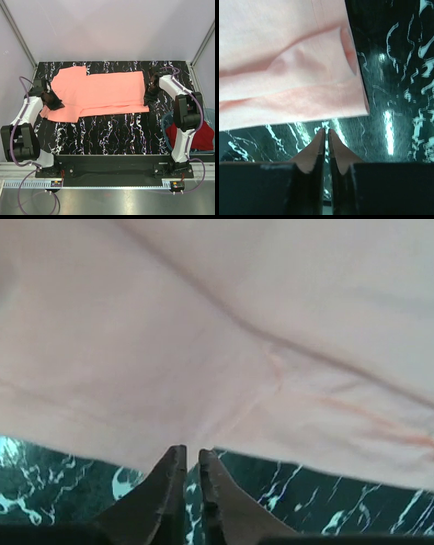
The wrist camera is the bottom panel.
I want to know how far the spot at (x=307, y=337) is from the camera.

Estimated at 29.0 cm.

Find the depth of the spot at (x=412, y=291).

About 32.0 cm.

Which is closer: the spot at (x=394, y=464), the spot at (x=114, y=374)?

The spot at (x=114, y=374) is closest.

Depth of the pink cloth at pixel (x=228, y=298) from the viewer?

25.0 cm.

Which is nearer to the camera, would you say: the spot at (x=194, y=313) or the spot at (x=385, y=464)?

The spot at (x=194, y=313) is closer.

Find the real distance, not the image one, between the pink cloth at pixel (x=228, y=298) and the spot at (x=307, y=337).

That's roughly 7.0 cm.

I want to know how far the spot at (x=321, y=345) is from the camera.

Depth: 29.8 cm.

